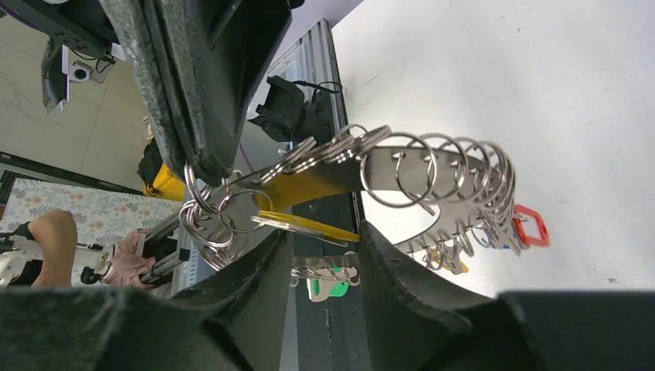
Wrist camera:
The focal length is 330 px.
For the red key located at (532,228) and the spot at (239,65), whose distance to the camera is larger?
red key located at (532,228)

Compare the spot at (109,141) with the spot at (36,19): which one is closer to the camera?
spot at (36,19)

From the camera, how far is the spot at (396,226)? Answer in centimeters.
44.3

